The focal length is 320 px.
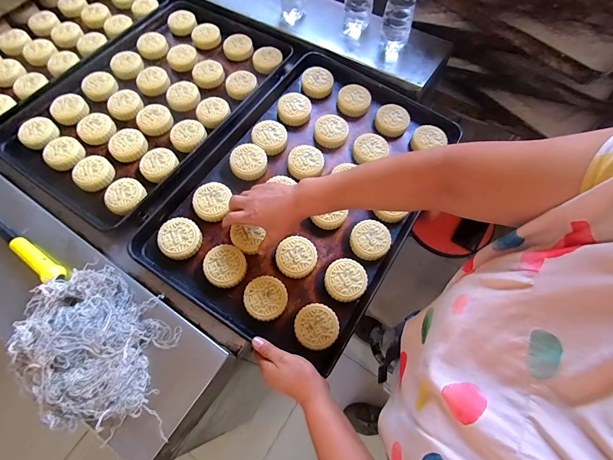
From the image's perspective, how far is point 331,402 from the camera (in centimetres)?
41.4

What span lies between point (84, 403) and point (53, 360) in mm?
68

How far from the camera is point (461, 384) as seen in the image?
26.9cm

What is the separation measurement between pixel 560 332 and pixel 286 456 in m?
1.325

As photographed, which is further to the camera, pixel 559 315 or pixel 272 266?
pixel 272 266

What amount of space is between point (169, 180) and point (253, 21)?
48.2cm

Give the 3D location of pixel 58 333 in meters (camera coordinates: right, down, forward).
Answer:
(-0.328, 0.137, 0.422)

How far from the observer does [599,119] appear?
0.874 metres

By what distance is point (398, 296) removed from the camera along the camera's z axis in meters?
1.389

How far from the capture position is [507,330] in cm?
25.6

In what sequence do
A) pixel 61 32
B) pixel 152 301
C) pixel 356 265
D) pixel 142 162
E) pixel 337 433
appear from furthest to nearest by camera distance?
pixel 61 32 → pixel 142 162 → pixel 356 265 → pixel 152 301 → pixel 337 433

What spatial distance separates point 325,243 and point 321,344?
0.586ft

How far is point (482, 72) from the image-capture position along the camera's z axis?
864 mm

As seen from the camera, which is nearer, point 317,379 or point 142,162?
point 317,379

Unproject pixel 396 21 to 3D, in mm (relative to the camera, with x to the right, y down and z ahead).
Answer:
(193, -448, 687)

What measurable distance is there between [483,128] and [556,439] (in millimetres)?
958

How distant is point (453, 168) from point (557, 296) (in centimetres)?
16.3

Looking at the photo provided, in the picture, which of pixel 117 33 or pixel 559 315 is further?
pixel 117 33

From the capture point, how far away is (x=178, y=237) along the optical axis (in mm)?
552

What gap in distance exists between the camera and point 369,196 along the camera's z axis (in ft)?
1.348

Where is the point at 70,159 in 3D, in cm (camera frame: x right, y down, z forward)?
(-47.9, -14.3, 64.9)

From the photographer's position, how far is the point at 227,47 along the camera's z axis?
2.586 ft

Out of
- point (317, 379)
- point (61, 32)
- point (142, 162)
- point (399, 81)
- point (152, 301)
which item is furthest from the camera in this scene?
point (61, 32)
